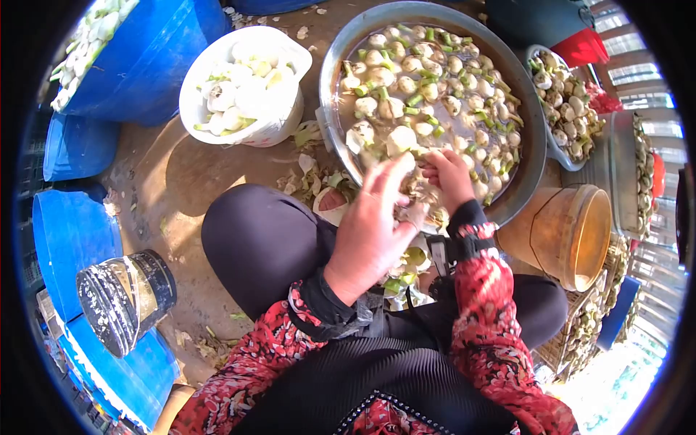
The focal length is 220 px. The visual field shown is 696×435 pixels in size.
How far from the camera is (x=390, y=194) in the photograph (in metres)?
0.233

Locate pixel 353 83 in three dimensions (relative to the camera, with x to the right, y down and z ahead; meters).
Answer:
(-0.003, -0.311, 0.438)

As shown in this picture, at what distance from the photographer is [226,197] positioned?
0.214 metres

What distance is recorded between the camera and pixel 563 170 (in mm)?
653

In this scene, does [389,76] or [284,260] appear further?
[389,76]

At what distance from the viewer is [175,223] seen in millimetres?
581

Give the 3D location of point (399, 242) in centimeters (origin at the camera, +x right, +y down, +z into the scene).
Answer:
(4.7, 2.4, 23.0)

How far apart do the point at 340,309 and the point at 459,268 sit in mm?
202

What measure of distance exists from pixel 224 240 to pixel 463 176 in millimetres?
349

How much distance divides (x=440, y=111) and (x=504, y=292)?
428 millimetres

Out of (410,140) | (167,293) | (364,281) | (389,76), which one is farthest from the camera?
(167,293)

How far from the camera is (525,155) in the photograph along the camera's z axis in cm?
48.4

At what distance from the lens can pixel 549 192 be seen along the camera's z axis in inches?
19.00

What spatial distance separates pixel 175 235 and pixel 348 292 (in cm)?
71.6

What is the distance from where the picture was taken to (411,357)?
0.682 feet

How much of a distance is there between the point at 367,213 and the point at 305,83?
55.3 cm

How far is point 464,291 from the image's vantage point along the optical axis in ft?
0.951

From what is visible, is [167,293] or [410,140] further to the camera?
[167,293]

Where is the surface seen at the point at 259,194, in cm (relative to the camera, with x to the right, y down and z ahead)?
(-10.5, -2.7, 22.9)

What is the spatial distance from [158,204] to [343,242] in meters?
0.764

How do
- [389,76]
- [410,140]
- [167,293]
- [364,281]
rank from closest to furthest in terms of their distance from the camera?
[364,281] → [410,140] → [389,76] → [167,293]

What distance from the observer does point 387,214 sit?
229mm
